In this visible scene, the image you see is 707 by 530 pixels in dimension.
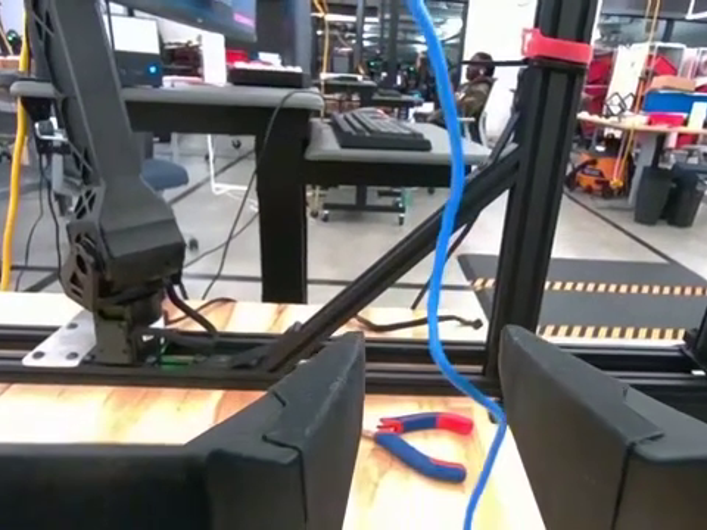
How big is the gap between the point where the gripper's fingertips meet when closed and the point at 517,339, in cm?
2.1

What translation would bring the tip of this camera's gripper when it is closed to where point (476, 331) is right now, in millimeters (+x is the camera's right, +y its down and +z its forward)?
(126, 59, 446)

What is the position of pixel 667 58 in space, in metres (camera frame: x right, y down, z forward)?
(2.907, -1.918, 4.167)

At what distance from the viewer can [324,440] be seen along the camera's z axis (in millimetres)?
66

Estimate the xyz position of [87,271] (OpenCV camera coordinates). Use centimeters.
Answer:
(-21.9, 0.6, 41.1)

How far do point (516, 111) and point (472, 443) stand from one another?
273mm

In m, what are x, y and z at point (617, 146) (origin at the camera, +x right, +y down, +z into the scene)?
(2.359, -1.060, 4.069)

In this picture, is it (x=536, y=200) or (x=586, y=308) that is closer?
(x=536, y=200)

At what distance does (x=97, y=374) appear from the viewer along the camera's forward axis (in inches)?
17.45

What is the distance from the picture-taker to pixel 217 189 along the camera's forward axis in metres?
3.673

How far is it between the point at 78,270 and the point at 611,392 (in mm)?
439

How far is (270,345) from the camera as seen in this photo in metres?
0.450

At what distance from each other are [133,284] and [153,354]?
0.077 m

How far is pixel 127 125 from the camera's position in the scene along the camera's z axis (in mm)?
418

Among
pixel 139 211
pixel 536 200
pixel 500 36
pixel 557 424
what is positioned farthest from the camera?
pixel 500 36

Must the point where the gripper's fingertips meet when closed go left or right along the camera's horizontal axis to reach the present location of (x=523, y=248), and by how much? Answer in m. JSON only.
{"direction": "right", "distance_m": 0.124}

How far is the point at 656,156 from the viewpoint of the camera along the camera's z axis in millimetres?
3628

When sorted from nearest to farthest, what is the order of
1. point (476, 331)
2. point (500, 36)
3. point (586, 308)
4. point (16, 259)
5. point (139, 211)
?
point (139, 211) < point (476, 331) < point (586, 308) < point (16, 259) < point (500, 36)

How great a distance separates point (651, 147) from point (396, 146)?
3.758 metres

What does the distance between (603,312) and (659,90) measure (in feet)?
8.844

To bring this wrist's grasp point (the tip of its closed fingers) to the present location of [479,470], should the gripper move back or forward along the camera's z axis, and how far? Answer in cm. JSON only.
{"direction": "forward", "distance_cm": 25.4}

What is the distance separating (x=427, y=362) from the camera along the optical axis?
484 millimetres

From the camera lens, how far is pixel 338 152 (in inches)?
31.03

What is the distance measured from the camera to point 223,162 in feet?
12.981

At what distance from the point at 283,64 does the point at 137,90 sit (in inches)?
22.65

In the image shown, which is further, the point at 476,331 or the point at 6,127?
the point at 6,127

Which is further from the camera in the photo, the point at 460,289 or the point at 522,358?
the point at 460,289
